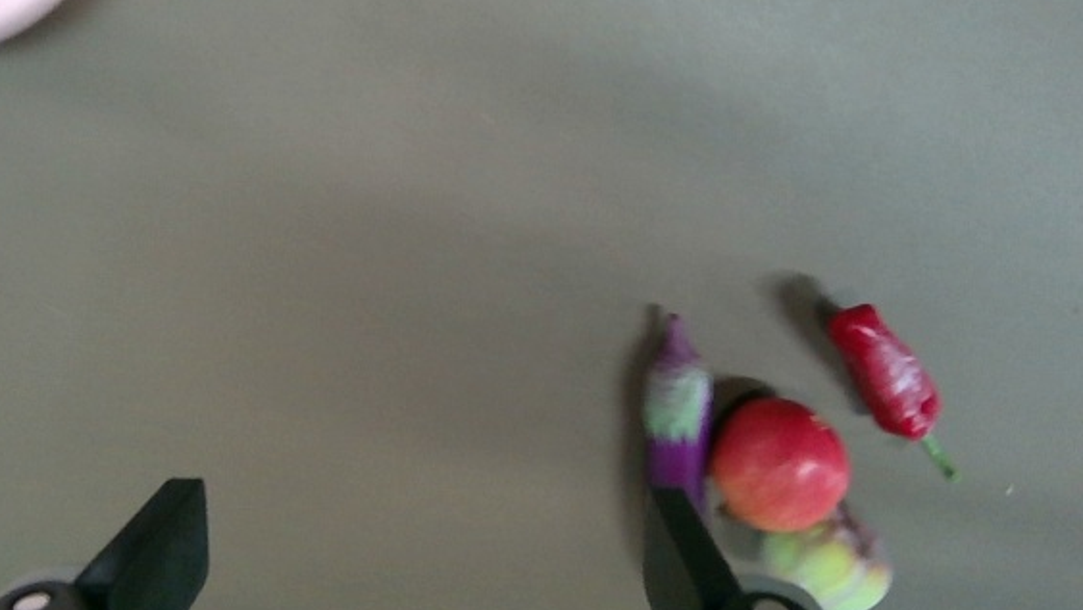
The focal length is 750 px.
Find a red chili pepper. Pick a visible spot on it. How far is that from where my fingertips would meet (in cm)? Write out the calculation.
Where the fingertips would meet: pixel (426, 526), depth: about 16.4 cm
Red chili pepper: pixel (897, 385), depth: about 44.5 cm
Ahead = object depth - fingertip depth = 44.5 - 16.4 = 28.1 cm
Right of the fingertips: about 26.5 cm
Down from the fingertips: about 2.3 cm
Total distance = sqrt(ahead^2 + right^2 + down^2) = sqrt(28.1^2 + 26.5^2 + 2.3^2) = 38.7 cm
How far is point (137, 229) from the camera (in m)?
0.375
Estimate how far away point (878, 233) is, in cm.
44.8
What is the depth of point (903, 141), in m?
0.425
